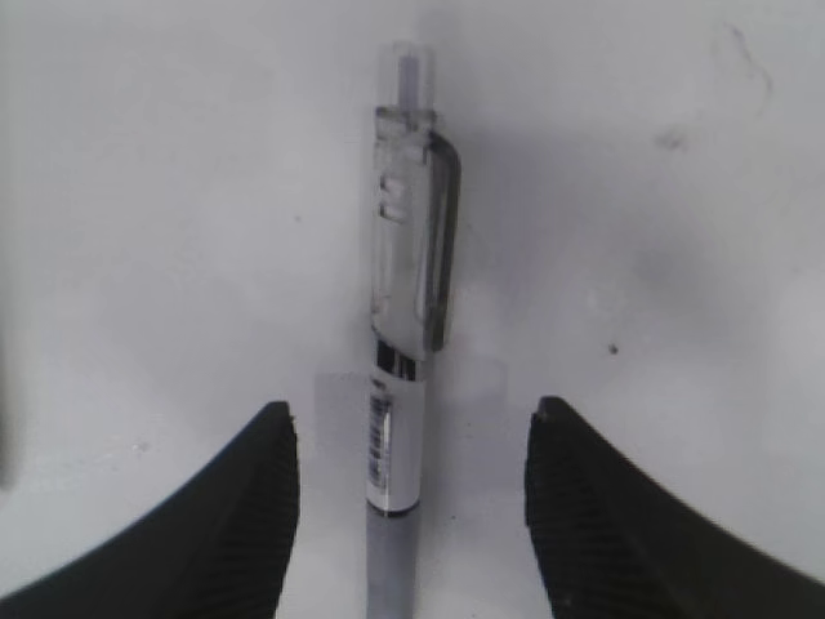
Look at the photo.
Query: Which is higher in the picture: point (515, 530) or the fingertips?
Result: the fingertips
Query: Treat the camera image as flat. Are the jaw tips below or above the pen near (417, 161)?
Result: below
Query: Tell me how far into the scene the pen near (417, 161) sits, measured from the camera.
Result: approximately 11.1 centimeters
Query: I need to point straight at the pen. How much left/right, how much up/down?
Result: right: 0.2 centimeters; up: 4.7 centimeters
